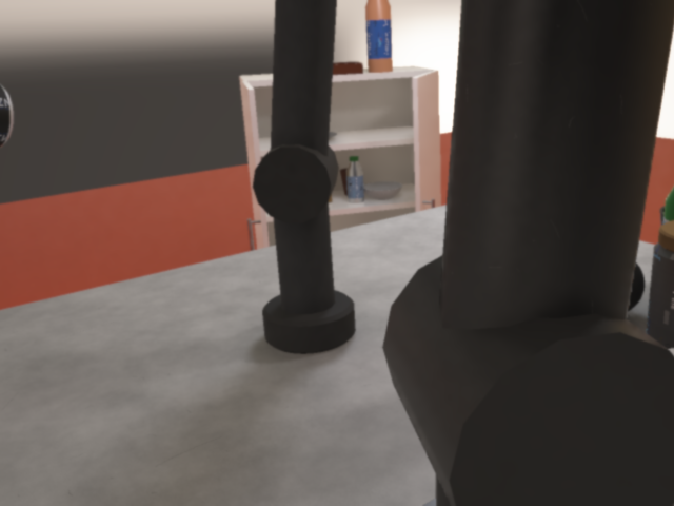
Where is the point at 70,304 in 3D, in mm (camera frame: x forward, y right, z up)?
(837, -317, -61)

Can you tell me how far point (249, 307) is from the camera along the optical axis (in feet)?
2.598

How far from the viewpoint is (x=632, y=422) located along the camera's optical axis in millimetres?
259

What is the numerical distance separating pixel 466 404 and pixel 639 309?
0.539 metres

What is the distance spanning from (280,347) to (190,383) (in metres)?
0.093

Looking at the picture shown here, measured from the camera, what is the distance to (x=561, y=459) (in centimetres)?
25.9

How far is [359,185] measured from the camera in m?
2.187

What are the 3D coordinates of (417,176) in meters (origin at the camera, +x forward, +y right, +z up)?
(1.900, 0.224, 0.212)

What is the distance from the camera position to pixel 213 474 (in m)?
0.498

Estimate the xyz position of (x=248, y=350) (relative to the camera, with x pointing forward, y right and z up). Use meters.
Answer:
(0.686, -0.088, -0.096)

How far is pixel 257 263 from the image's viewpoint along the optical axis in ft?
3.081

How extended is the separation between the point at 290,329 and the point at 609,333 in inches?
17.37

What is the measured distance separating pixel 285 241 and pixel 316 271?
1.61 inches

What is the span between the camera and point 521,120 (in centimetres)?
24.5

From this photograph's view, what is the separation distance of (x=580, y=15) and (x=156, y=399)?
494 millimetres

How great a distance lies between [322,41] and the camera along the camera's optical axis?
1.961 feet

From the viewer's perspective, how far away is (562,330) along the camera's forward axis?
0.821ft
